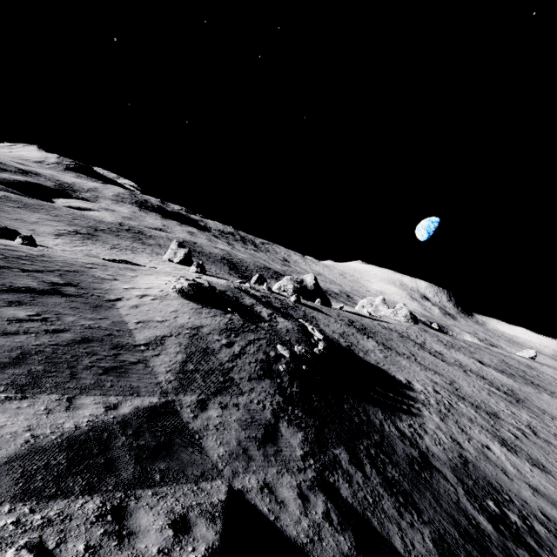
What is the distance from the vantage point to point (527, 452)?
20750mm

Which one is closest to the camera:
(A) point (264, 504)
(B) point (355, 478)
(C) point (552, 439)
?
(A) point (264, 504)

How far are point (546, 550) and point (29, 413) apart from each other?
18759 mm

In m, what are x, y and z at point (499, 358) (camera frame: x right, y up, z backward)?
(62.53, -22.57, -78.94)

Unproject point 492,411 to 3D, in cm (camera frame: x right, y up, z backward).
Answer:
(2135, -1326, -2783)

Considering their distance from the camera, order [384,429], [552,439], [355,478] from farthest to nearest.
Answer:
[552,439] → [384,429] → [355,478]

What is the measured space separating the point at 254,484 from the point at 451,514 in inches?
339

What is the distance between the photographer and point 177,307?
17.7 m

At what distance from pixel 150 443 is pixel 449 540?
9.97 metres

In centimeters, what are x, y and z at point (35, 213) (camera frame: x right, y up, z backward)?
(-5036, 1342, -5766)

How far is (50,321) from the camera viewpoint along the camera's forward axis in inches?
426

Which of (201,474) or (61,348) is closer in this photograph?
(201,474)

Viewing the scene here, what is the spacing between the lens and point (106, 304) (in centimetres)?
1491

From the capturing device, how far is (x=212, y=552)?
14.3 ft

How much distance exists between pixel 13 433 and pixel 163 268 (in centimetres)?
3799

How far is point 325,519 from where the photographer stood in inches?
287

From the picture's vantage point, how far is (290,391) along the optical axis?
14656mm

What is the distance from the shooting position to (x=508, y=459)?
61.0 ft

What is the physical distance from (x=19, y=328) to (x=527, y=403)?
52.2 metres

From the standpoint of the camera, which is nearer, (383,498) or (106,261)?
(383,498)

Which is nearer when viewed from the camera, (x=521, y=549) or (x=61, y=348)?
(x=61, y=348)

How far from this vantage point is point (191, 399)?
10.4 meters

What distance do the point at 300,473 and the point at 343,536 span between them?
2.31 metres
